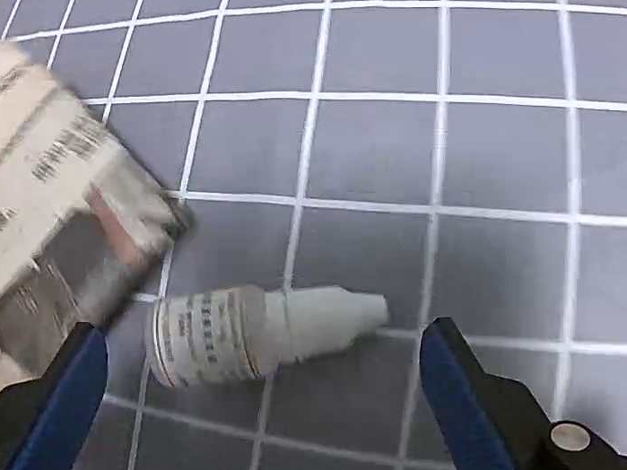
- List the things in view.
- White bottle, printed item, grid-patterned surface, gripper fingers
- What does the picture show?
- A small white dropper-style bottle lies on a grey surface with a white grid, between two gripper fingers and beside a blurry printed item.
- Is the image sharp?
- No, it is somewhat blurry, especially the printed item on the left.
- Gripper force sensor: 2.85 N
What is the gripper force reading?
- 2.85 N
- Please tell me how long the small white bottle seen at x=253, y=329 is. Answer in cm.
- It's about 6.0 cm long.
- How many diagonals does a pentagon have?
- A pentagon has five diagonals.
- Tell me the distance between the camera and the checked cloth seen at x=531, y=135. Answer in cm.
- Looks like 13.9 cm.
